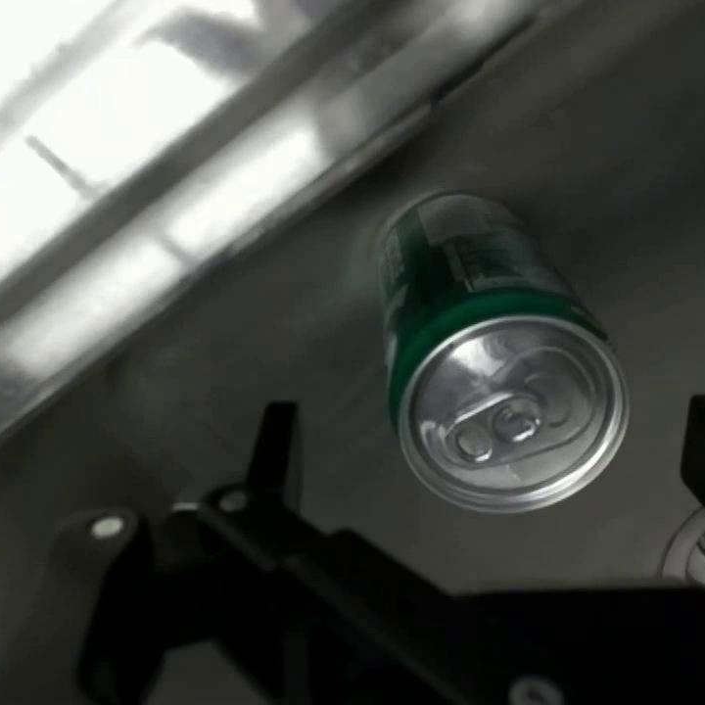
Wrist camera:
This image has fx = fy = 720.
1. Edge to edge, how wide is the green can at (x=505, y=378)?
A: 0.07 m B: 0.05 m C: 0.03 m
B
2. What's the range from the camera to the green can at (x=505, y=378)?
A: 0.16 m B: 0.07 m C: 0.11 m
A
